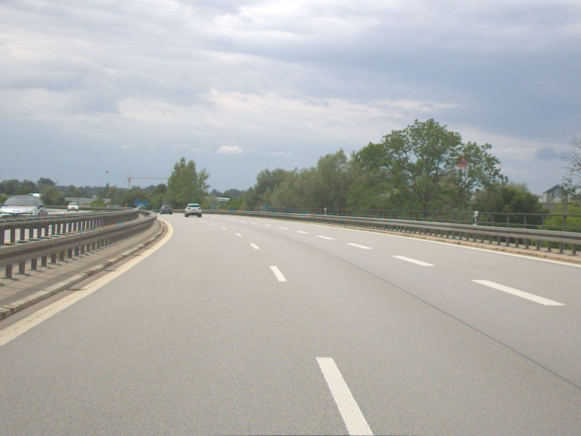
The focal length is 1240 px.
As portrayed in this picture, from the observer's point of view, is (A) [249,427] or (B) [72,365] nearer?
(A) [249,427]

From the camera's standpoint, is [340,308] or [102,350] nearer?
[102,350]

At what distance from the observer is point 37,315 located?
16562 millimetres

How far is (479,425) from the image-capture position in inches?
337

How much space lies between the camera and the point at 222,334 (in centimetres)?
1444

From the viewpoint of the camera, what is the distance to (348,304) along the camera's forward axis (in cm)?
1857

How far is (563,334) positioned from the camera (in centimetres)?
1459

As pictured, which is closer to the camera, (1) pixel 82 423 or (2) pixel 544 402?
(1) pixel 82 423

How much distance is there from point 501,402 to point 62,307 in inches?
376

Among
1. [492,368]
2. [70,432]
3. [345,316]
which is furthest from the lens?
[345,316]

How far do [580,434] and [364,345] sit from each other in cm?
529

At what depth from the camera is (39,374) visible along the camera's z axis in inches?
432

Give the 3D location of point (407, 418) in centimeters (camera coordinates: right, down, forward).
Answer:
(83, 140, 878)

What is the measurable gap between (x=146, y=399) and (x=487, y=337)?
19.0 feet

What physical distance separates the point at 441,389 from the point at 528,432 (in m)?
2.06

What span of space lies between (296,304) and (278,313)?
4.90ft

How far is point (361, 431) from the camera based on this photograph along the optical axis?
8.33 metres

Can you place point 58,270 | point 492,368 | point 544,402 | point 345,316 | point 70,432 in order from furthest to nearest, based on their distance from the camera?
point 58,270 → point 345,316 → point 492,368 → point 544,402 → point 70,432

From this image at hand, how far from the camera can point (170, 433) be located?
8350 mm

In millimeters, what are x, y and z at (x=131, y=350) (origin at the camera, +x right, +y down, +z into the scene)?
(-1621, 1344, 12759)

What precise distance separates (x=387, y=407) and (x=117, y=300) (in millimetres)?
10139

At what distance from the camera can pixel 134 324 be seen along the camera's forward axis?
1531cm

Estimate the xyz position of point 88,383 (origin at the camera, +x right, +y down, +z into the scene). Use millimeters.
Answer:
(-1686, 1372, 10391)
